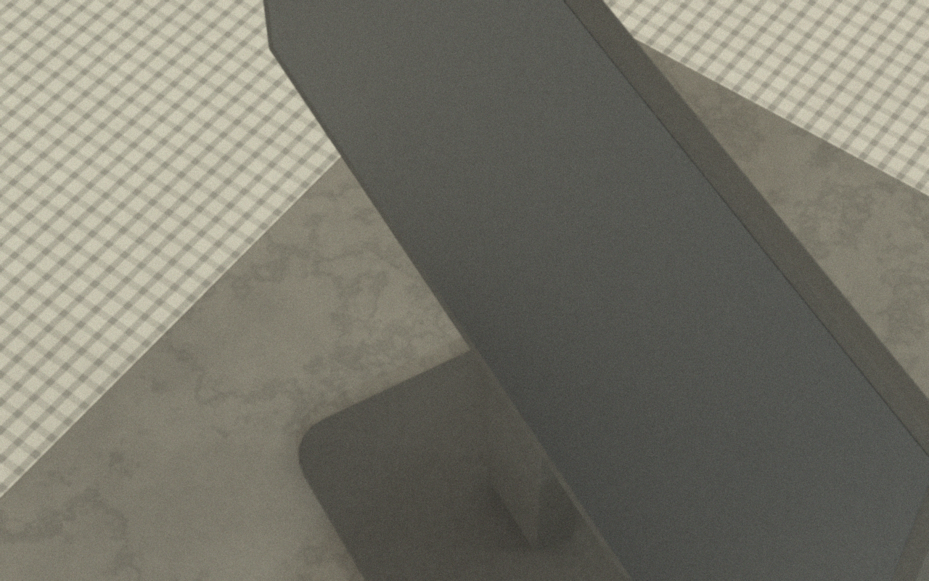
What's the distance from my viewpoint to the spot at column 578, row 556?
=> Approximately 43.2 inches
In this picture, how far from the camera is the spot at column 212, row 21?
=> Approximately 86.3 inches
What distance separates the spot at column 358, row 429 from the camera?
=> Approximately 45.1 inches
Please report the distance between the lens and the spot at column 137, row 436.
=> Approximately 45.5 inches
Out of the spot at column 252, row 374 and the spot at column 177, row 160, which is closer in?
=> The spot at column 252, row 374
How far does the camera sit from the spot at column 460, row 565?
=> Approximately 43.1 inches
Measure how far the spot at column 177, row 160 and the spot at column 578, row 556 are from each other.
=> Approximately 42.7 inches
